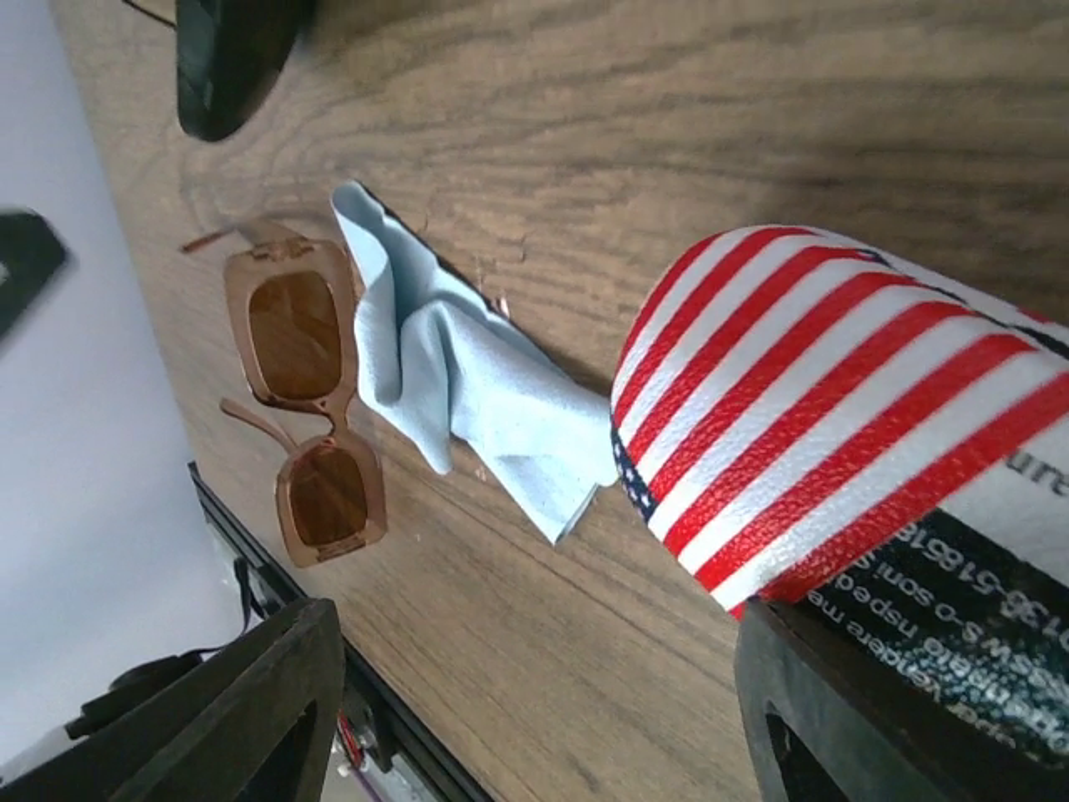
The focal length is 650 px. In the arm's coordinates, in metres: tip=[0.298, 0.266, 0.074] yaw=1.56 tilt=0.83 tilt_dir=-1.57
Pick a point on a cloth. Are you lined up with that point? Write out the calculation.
Cloth: at (446, 368)
Spot straight below the gripper: (657, 556)
Error right in the image ≈ -0.109 m
Error up in the image ≈ -0.009 m, ignoring height (the point only appears above the landing spot because of the viewpoint)
Image right, in the arm's axes = (cos(yaw), sin(yaw)) = (cos(1.56), sin(1.56)) = (0.011, 1.000)
Image up, in the arm's axes = (-sin(yaw), cos(yaw)) = (-1.000, 0.011)
Move = error right × image right + error up × image up = -0.109 × (0.011, 1.000) + (-0.009) × (-1.000, 0.011) = (0.008, -0.109) m
Goal = tip + move = (0.298, 0.266) + (0.008, -0.109) = (0.306, 0.157) m
Length of the move = √(0.008² + (-0.109)²) = 0.109 m
Lined up (within 0.02 m)? 0.109 ≥ 0.02, so no
